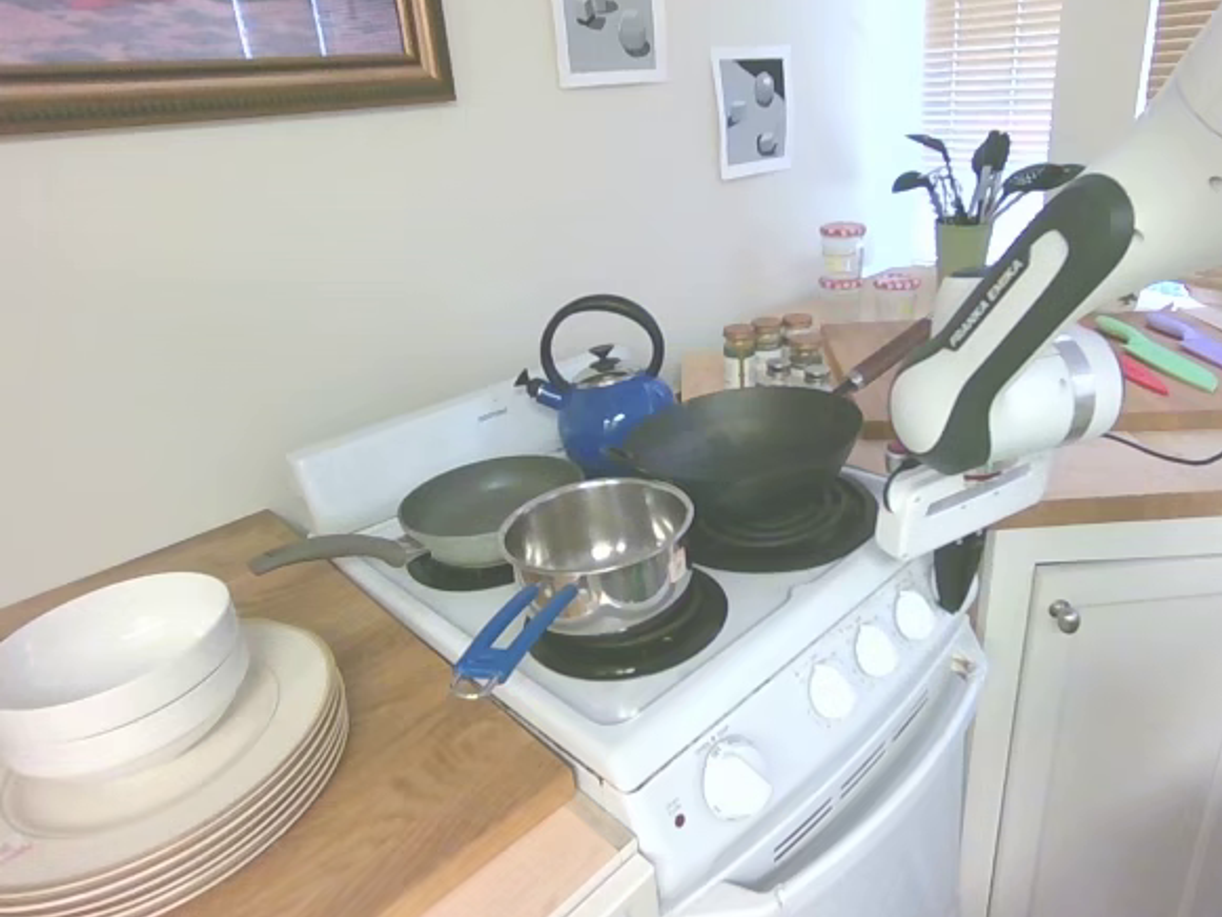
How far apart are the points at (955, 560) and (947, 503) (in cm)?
7.6
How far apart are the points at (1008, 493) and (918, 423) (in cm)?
24.2
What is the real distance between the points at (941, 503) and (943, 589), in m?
0.126
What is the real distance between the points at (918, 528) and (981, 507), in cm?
8.1
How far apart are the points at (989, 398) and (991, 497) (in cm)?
24.8
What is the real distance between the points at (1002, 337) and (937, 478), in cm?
22.5
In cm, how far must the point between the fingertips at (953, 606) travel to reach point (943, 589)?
2.6
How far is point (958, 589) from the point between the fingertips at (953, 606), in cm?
3.3
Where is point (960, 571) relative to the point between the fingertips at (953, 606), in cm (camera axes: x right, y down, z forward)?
-0.5, -4.2, -3.3
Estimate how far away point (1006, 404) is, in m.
0.578
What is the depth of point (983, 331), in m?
0.548
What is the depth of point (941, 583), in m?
0.824
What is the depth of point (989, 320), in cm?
54.2
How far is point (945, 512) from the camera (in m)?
0.750
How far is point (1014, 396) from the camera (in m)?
0.586
